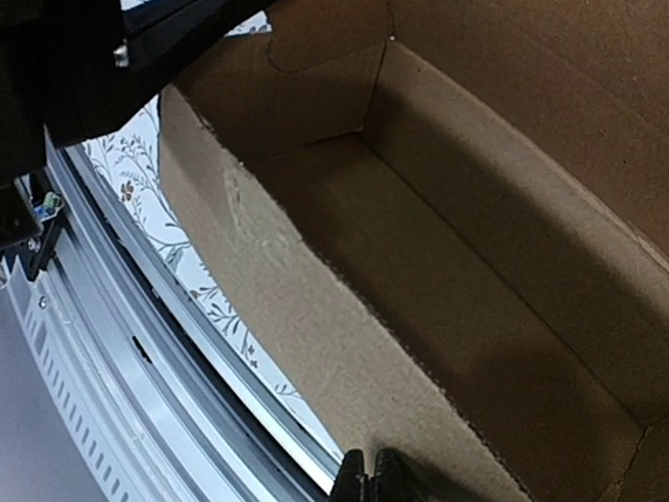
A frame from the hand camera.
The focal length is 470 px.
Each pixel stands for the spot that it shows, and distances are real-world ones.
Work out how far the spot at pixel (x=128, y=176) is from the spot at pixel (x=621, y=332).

Estimated: 28.6 centimetres.

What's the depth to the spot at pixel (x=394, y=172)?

About 18.6 centimetres from the camera.

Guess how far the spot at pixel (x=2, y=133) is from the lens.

6.4 centimetres or so.

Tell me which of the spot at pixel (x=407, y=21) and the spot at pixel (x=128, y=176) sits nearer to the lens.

The spot at pixel (x=407, y=21) is nearer.

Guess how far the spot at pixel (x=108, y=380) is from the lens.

Around 27.4 centimetres.

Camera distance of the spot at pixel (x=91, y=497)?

27.7 centimetres from the camera.

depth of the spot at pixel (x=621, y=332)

Looks like 12.9 centimetres.

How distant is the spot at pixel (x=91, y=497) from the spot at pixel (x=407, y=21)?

Somewhere around 35.3 centimetres.

